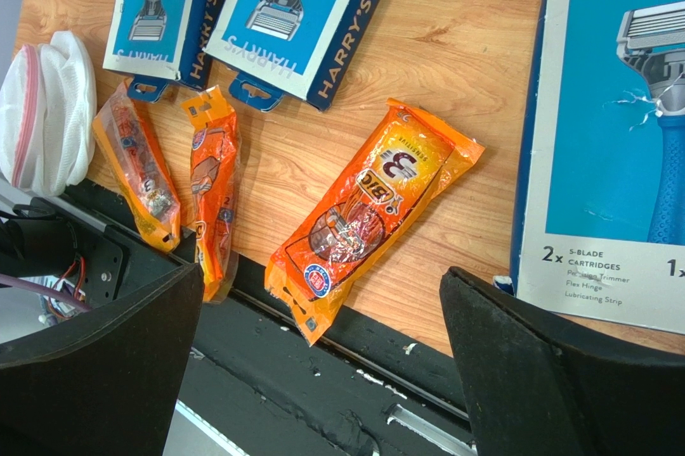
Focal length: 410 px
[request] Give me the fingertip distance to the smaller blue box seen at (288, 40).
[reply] The straight-line distance between the gripper tips and the smaller blue box seen at (288, 40) is 21.9 centimeters.
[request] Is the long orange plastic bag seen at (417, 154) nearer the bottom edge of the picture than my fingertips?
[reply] No.
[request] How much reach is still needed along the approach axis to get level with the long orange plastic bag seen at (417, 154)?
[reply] Along where the gripper points, the separation between its tips and the long orange plastic bag seen at (417, 154) is 12.2 centimeters.
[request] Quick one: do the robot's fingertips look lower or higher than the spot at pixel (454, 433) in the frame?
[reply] The robot's fingertips are higher in the frame.
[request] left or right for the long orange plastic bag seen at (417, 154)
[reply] Measured against the claw, the long orange plastic bag seen at (417, 154) lies right.
